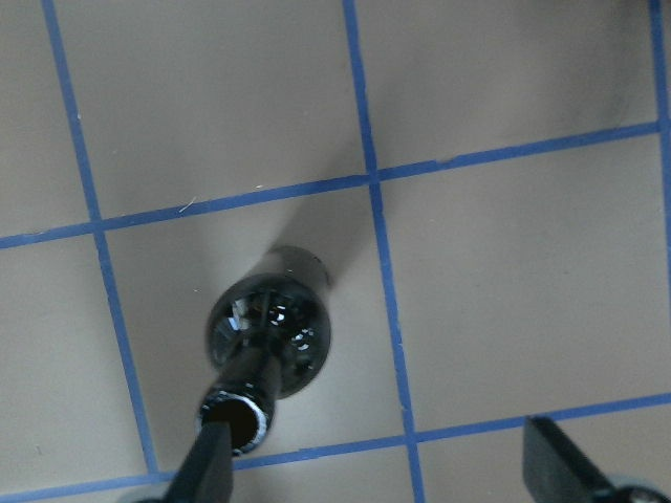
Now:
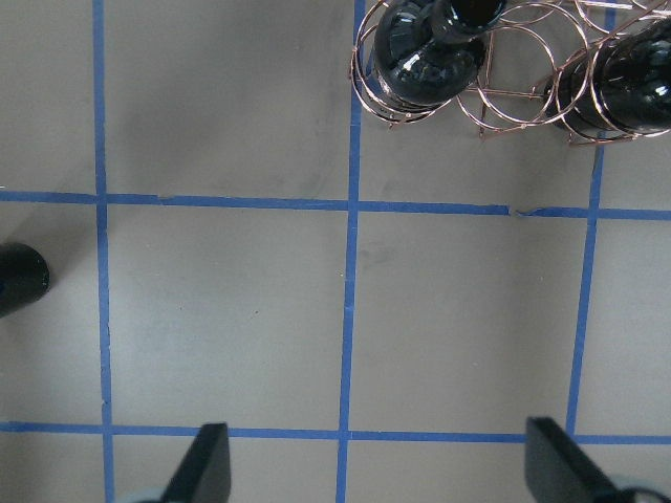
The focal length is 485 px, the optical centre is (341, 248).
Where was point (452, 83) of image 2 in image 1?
out of view
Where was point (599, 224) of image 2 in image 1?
out of view
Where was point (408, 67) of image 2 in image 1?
out of view
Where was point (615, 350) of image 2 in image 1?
out of view
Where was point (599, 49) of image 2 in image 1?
out of view
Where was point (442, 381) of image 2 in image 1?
out of view
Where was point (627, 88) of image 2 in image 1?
out of view
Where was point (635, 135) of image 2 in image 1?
out of view
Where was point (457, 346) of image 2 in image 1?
out of view
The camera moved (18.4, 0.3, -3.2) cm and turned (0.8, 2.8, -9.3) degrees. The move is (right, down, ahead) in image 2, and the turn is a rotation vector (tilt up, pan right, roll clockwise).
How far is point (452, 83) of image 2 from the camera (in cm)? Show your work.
Same point in image 1: out of view, so can't triangulate
Estimated depth ≈ 29.9 cm
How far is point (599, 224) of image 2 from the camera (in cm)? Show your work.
Same point in image 1: out of view, so can't triangulate
Estimated depth ≈ 48.0 cm
